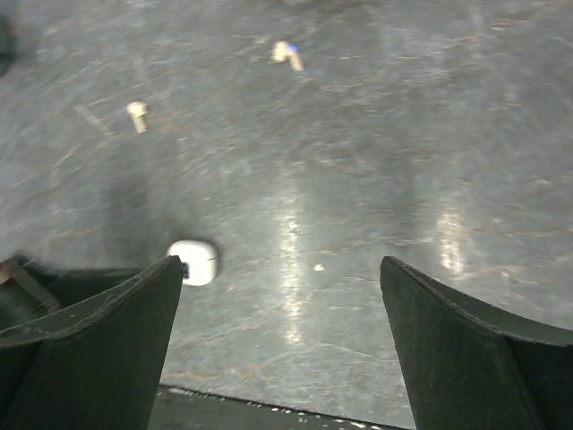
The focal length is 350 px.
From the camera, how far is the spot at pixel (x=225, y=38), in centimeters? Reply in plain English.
From the viewpoint of this photo, the spot at pixel (x=225, y=38) is 34.3 centimeters away.
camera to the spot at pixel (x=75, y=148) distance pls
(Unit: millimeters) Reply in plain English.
Looking through the camera, the spot at pixel (x=75, y=148) is about 418 millimeters away.
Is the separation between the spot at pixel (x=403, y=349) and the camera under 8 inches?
Yes.
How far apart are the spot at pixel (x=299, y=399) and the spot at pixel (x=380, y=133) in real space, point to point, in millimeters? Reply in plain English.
As the crow flies, the spot at pixel (x=299, y=399) to the spot at pixel (x=380, y=133) is 273 millimeters.
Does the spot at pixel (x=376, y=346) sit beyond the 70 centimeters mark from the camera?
No.
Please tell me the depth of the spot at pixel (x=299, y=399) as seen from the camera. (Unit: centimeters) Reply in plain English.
The spot at pixel (x=299, y=399) sits 35.6 centimeters from the camera.
